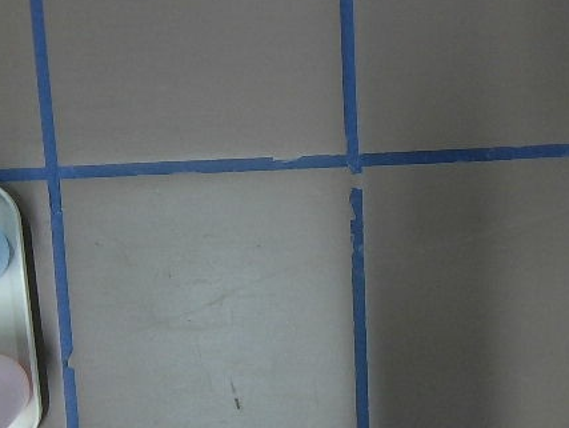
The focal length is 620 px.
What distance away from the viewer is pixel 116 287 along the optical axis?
0.503m

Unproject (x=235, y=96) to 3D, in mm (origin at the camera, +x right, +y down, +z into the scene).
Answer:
(-38, -90, 486)

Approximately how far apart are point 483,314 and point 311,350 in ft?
0.460

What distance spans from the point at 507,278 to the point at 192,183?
259 millimetres

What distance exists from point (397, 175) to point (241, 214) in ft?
0.413

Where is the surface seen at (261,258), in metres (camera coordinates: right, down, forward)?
(-0.018, 0.035, 0.492)

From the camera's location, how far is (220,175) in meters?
0.491

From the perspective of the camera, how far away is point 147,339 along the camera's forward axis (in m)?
0.503

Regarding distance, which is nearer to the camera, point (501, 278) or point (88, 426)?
point (501, 278)

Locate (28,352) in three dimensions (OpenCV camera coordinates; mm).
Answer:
(-208, 113, 507)

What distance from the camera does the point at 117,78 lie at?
492 mm

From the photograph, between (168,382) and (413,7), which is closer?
(413,7)

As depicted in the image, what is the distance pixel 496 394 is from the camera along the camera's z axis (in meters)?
0.485

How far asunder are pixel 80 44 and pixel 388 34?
23.7 centimetres

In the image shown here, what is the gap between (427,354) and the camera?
487 millimetres

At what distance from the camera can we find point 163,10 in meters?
0.486

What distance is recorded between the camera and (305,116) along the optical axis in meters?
0.483

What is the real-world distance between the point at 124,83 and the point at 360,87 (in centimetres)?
18.3

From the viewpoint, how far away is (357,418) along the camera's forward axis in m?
0.494

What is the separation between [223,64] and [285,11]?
62 millimetres

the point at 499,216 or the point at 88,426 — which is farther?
the point at 88,426
